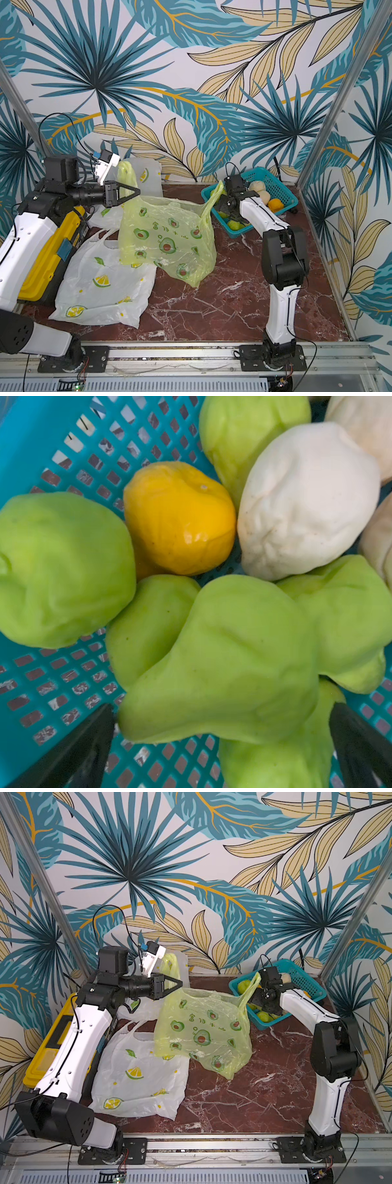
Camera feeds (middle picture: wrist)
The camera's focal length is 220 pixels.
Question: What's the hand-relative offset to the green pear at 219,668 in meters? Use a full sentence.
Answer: Seen from the gripper's frame, the fingertips reach the green pear at 219,668 by moving 0.001 meters to the left, 0.029 meters up and 0.004 meters back.

